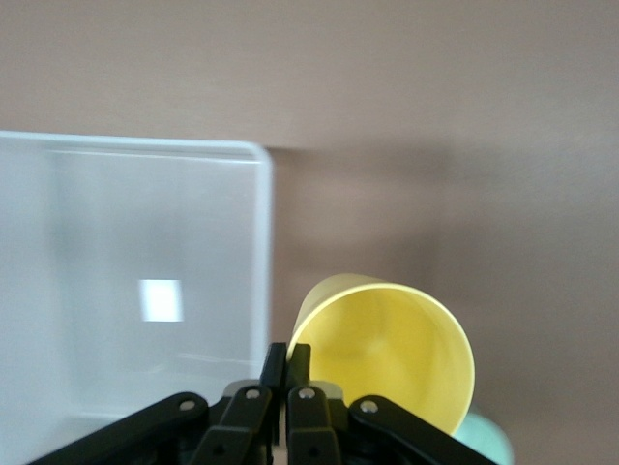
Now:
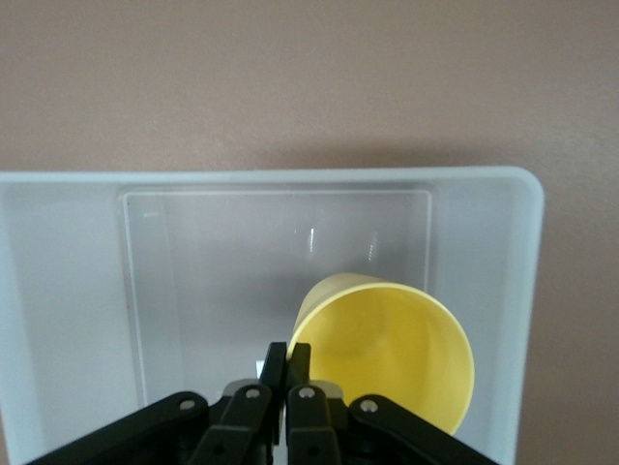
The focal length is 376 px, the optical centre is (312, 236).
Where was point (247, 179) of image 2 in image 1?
[141, 145]
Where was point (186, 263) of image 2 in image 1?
[98, 203]
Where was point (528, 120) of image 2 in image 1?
[340, 112]
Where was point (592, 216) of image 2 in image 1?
[388, 185]
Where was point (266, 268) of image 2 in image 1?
[155, 210]
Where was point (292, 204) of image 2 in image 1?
[173, 165]
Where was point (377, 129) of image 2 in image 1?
[232, 113]
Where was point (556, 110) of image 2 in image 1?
[360, 106]
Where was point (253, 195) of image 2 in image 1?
[146, 156]
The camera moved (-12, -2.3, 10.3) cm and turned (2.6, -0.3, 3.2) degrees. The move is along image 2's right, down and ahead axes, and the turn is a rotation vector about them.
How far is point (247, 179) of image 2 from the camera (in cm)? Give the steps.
Match in image 1: (141, 145)
Lens distortion: small
With the camera's turn undone = (141, 145) rotated by (-2.6, 0.3, -3.2) degrees = (141, 173)
Shift in x = 141 - 247 = -106 px
Pixels from centre = 141 - 312 = -171 px
Depth = (focal length * move right - pixels from centre * move ahead) / shift = (376 * (-12) - (-171) * 10.3) / (-106) = (-4512 - (-1761.3)) / (-106) = -2750.7 / (-106) = 25.9 cm
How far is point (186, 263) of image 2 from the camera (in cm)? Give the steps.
Match in image 1: (98, 203)
Lens distortion: small
With the camera's turn undone = (98, 203) rotated by (-2.6, 0.3, -3.2) degrees = (100, 232)
Shift in x = 100 - 186 = -86 px
Pixels from centre = 100 - 312 = -212 px
Depth = (focal length * move right - pixels from centre * move ahead) / shift = (376 * (-12) - (-212) * 10.3) / (-86) = (-4512 - (-2183.6)) / (-86) = -2328.4 / (-86) = 27.1 cm
